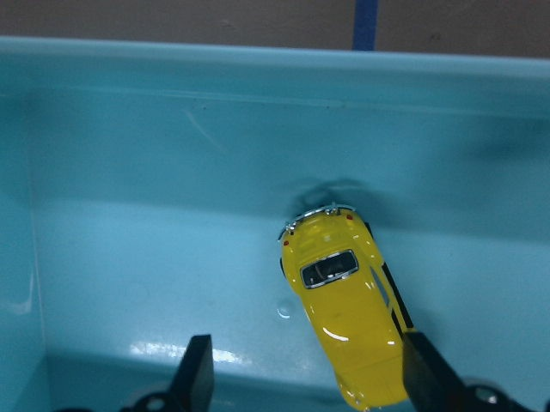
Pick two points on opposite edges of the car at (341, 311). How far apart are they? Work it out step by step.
Physical size ≈ 4.1 cm
Edges: (312, 325), (395, 287)
Size in the image = sqrt((395 - 312)^2 + (325 - 287)^2) = 91 px
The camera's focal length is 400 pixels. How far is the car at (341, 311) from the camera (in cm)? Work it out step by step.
Depth = focal length * physical size / size in the image = 400 * 4.1 / 91 = 18.0 cm
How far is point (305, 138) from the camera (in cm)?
19.5
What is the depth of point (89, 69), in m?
0.15
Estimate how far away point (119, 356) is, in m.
0.24
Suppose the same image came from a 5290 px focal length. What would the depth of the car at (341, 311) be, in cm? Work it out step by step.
Depth = focal length * physical size / size in the image = 5290 * 4.1 / 91 = 238.3 cm
